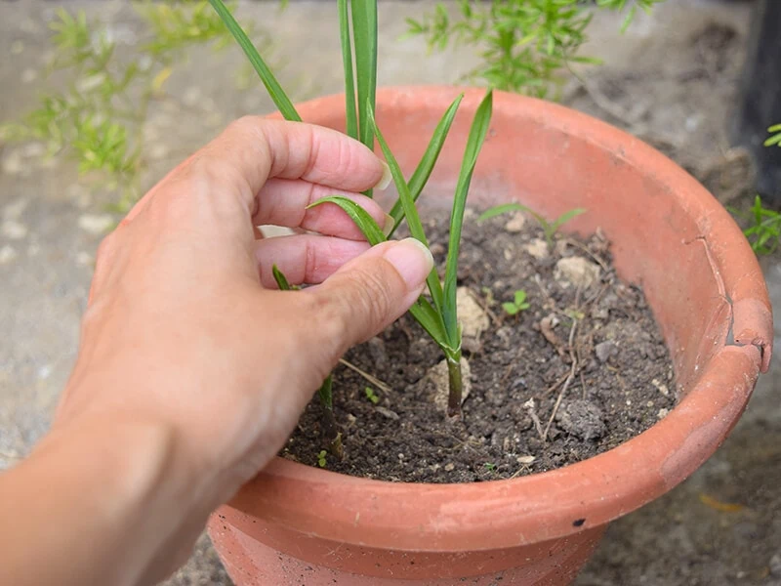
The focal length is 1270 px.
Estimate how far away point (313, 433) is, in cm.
50.8
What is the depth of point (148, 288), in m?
0.421
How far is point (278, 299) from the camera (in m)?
0.424
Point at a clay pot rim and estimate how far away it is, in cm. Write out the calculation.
Pixel: (561, 484)
Edge pixels: (354, 543), (741, 234)
Apparent size = sqrt((741 - 354)^2 + (543 - 234)^2) = 495 px
Actual size: about 16.9 cm
Depth = focal length * actual size / apparent size = 1270 * 16.9 / 495 = 43.4 cm
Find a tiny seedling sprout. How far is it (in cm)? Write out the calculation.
Pixel: (538, 217)
Edge pixels: (484, 211), (585, 212)
Apparent size = sqrt((585 - 484)^2 + (212 - 211)^2) = 101 px
Actual size: about 4.5 cm
Depth = focal length * actual size / apparent size = 1270 * 4.5 / 101 = 56.6 cm
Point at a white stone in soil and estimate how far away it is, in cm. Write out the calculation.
Pixel: (471, 314)
Edge pixels: (460, 287), (478, 339)
Apparent size = sqrt((478 - 460)^2 + (339 - 287)^2) = 55 px
Actual size: about 2.4 cm
Depth = focal length * actual size / apparent size = 1270 * 2.4 / 55 = 55.4 cm
